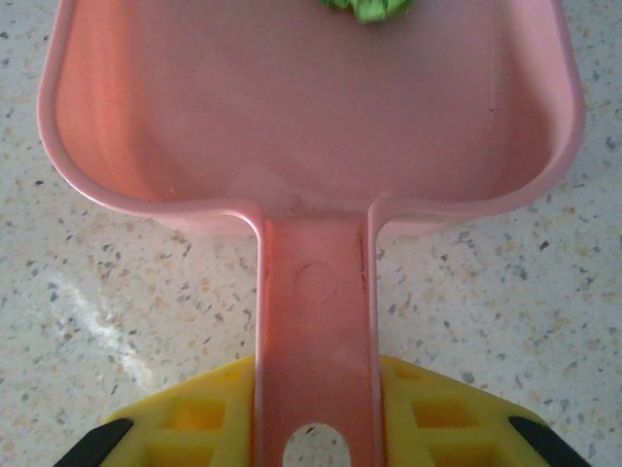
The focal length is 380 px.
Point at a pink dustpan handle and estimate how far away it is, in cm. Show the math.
Position in the image: (318, 374)
Opposite edges: (318, 220), (318, 421)
Apparent size = 421 - 220 = 201 px
Real size ≈ 4.4 cm
Distance = focal length * real size / apparent size = 380 * 4.4 / 201 = 8.3 cm
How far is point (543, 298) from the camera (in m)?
0.12
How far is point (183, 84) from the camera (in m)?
0.13
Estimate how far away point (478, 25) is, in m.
0.14
